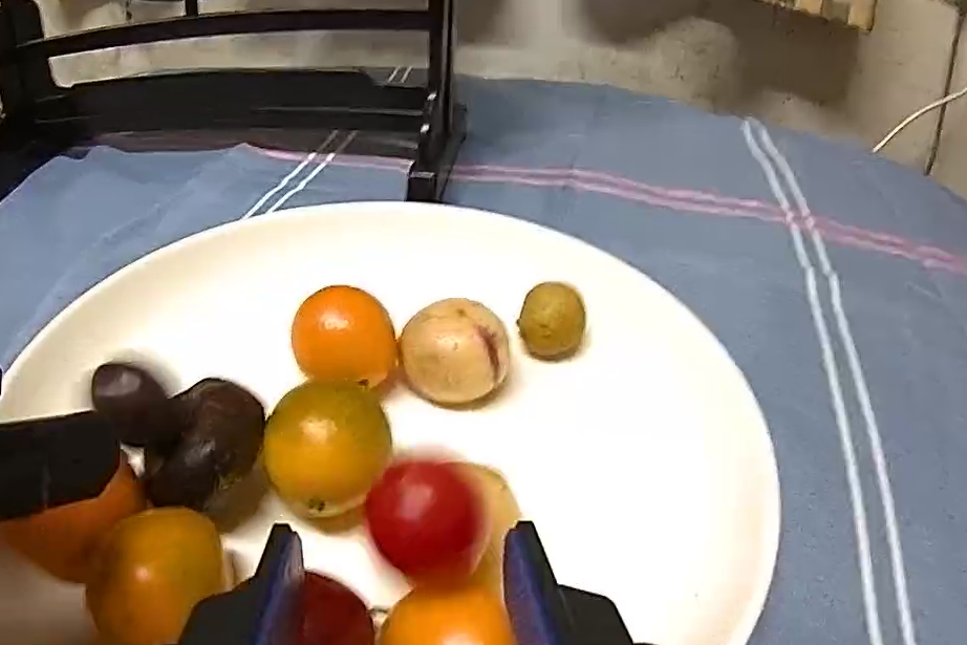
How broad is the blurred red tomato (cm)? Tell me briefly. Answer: Somewhere near 2.7 cm.
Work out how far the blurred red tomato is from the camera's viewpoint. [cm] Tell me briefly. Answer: 13.8 cm.
